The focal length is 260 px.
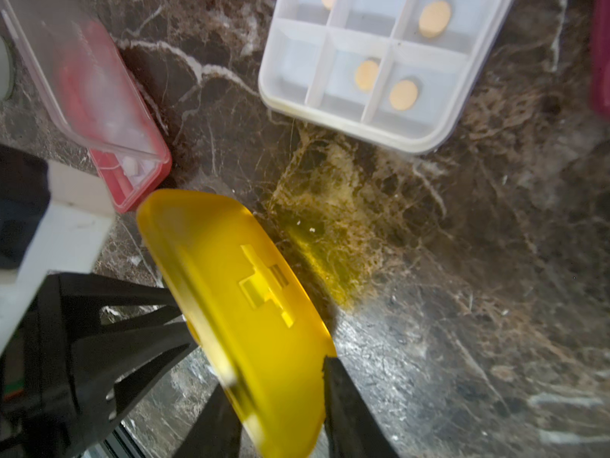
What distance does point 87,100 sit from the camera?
0.118 m

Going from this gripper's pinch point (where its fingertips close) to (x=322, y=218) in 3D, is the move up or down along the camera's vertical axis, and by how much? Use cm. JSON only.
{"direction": "up", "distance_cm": 5.6}

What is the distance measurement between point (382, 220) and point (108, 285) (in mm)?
163

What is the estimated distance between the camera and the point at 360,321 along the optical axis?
14.9 centimetres

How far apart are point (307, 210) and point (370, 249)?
40mm

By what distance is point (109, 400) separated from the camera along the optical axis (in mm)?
127

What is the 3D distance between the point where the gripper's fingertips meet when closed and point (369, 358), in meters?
0.073

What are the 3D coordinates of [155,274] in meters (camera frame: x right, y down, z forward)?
(-0.126, 0.036, 0.205)

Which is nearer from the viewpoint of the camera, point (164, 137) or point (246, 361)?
point (246, 361)

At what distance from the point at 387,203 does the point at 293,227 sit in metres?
0.054

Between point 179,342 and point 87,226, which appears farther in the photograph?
point 179,342

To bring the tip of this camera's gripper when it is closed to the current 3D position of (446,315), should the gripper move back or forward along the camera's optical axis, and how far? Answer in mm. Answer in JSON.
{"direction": "forward", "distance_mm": 38}

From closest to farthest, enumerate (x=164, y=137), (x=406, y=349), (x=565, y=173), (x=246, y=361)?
(x=246, y=361) → (x=565, y=173) → (x=406, y=349) → (x=164, y=137)

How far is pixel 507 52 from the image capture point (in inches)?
4.32

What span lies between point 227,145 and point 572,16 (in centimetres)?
16.1

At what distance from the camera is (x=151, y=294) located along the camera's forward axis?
0.161 meters

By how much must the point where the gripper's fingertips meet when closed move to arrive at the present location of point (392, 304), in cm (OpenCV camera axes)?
(5.4, -1.3, 4.6)

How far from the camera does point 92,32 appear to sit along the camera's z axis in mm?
145

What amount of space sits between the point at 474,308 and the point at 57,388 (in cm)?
18.7

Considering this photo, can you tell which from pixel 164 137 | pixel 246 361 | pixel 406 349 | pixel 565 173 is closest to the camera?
pixel 246 361

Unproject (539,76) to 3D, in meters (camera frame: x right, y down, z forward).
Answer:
(0.091, -0.055, 0.108)

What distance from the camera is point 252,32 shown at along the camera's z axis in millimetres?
145

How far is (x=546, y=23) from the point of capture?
105 millimetres

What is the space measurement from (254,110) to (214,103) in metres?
0.031

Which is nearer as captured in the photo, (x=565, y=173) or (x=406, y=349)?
(x=565, y=173)

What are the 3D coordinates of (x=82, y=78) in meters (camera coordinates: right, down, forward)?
(-0.114, -0.072, 0.121)

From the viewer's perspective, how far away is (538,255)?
0.117 m
